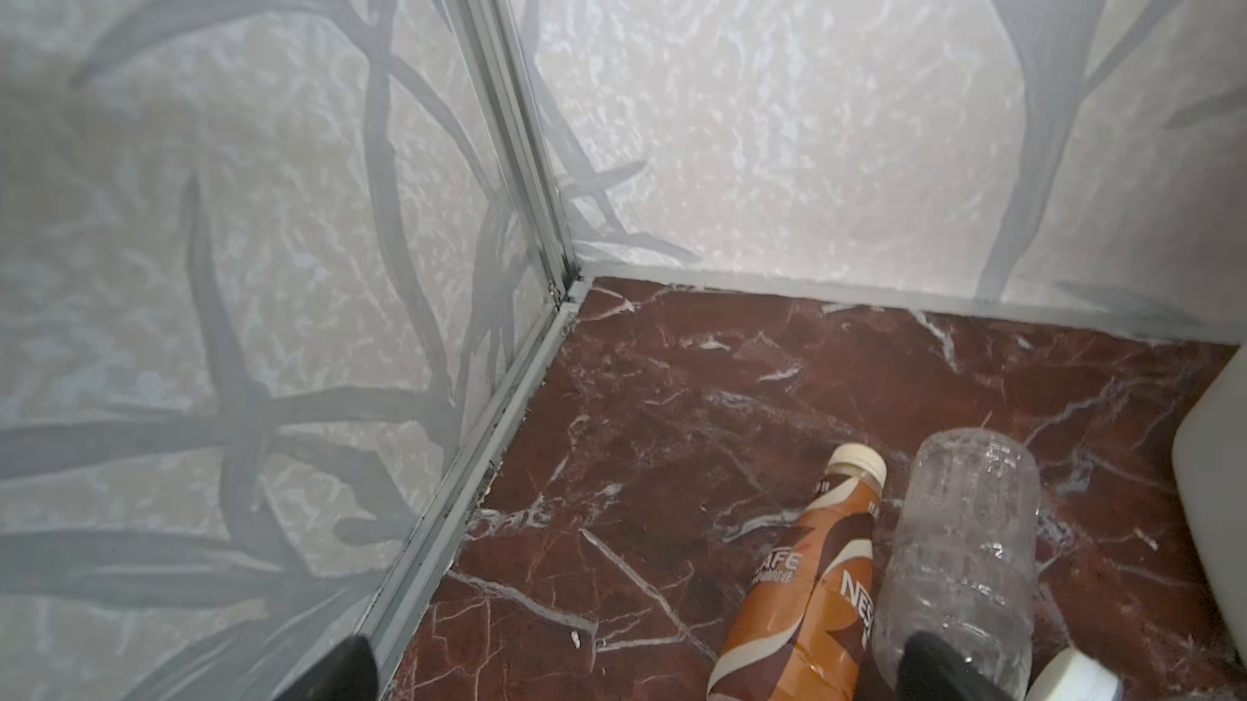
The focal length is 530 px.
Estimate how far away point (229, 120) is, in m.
0.261
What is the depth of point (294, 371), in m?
0.310
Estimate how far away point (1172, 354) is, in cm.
36.7
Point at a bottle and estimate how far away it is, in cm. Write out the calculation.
Pixel: (780, 687)
Opposite edges: (749, 593), (870, 624)
Size in pixels = sqrt((870 - 749)^2 + (624 - 593)^2) = 125 px
Physical size: about 5.7 cm
Depth = focal length * physical size / size in pixels = 530 * 5.7 / 125 = 24.2 cm
